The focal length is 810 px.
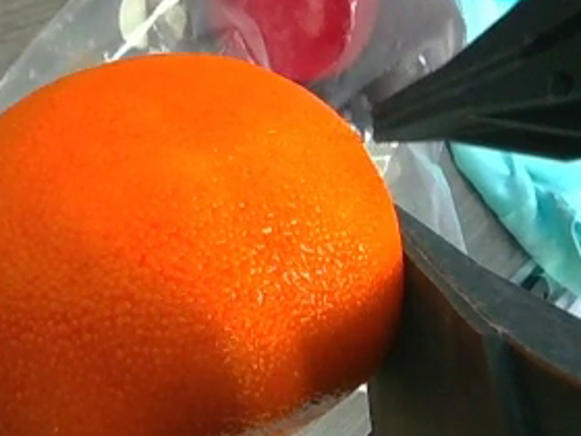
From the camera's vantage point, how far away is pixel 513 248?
2.083ft

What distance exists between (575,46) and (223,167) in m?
0.199

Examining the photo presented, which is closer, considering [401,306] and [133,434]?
[133,434]

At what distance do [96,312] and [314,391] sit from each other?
0.030m

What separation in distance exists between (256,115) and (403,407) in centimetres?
4.5

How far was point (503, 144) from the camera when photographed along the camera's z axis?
1.096 feet

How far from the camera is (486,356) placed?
9.1 cm

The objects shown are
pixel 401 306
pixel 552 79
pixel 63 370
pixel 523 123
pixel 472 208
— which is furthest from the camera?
pixel 472 208

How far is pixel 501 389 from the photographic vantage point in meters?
0.087

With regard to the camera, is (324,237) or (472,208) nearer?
(324,237)

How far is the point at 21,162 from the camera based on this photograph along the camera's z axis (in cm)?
10.1

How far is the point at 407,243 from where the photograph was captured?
0.124 metres

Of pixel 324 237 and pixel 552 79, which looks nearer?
pixel 324 237

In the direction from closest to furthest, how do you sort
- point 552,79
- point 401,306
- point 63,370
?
point 63,370, point 401,306, point 552,79

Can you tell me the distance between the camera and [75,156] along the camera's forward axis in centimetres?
10.1

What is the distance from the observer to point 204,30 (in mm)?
345

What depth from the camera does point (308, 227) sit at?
0.104m

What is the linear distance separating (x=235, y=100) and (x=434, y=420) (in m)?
0.047

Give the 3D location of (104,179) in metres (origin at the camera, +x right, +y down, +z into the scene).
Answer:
(-0.023, -0.005, 0.099)

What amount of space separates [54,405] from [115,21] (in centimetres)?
25.2

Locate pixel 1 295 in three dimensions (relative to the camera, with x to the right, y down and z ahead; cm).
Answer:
(-3.4, 0.9, 9.4)

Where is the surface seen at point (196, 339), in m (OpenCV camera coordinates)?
(-0.011, 0.014, 0.095)
